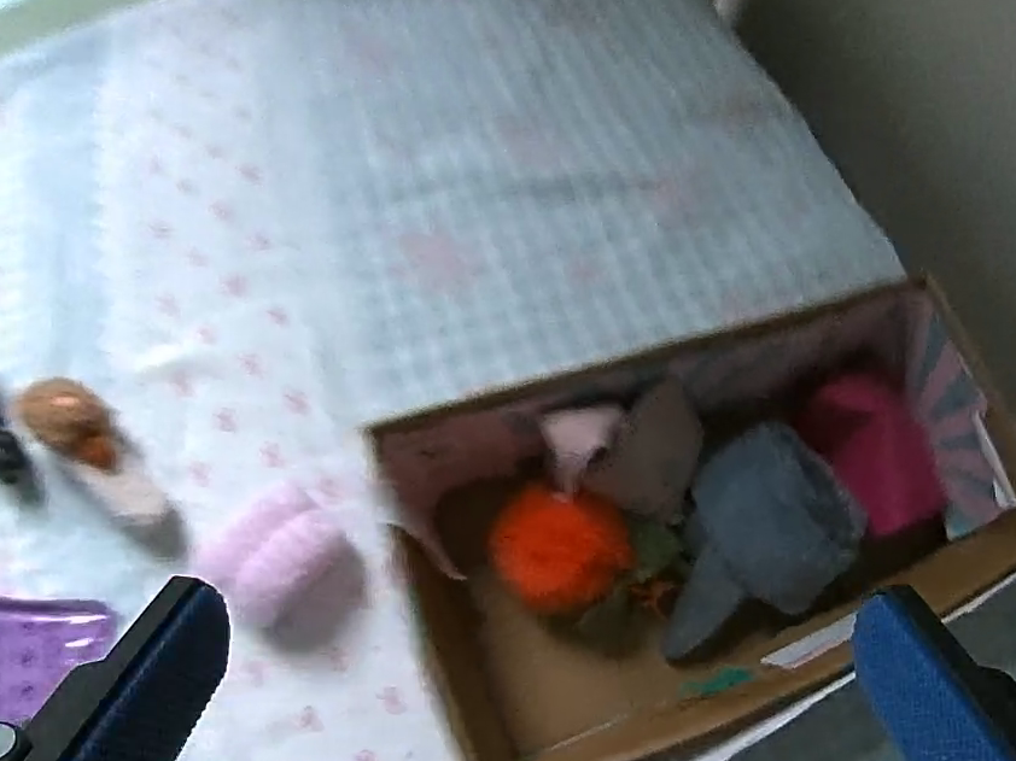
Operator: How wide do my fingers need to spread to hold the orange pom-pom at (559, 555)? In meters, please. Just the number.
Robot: 0.072
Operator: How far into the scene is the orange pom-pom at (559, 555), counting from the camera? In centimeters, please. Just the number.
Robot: 37.3
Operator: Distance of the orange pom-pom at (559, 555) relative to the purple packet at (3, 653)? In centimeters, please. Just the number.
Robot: 37.6
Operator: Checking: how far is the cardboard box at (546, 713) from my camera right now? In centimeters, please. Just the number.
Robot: 38.2
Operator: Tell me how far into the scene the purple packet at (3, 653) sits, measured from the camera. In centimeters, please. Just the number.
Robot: 37.3
